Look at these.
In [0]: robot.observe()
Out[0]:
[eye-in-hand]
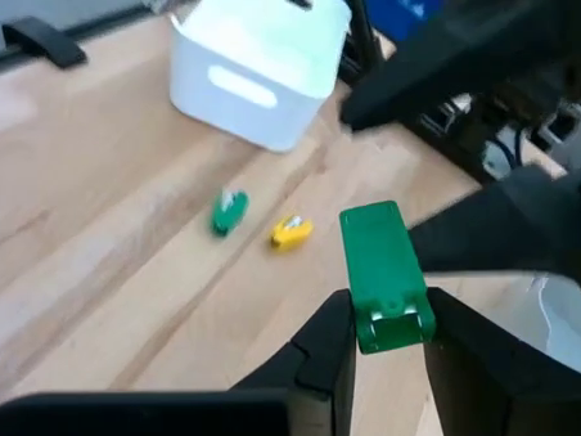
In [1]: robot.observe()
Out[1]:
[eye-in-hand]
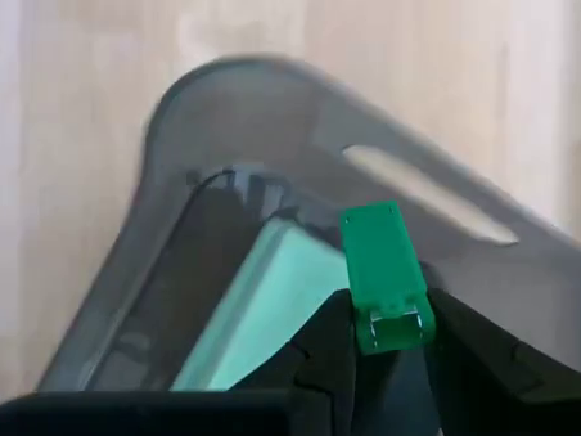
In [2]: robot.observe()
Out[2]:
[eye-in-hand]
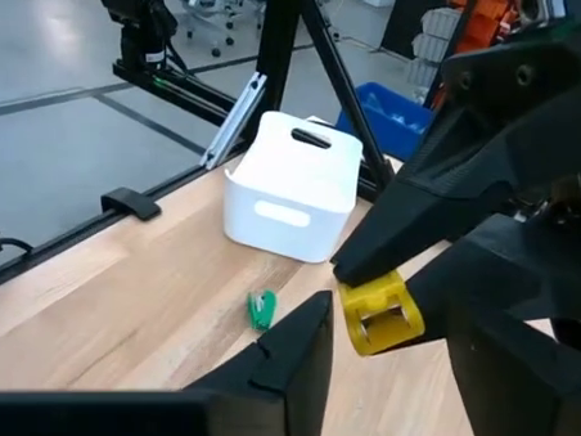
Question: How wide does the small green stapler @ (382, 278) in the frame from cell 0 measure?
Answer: about 0.6 in

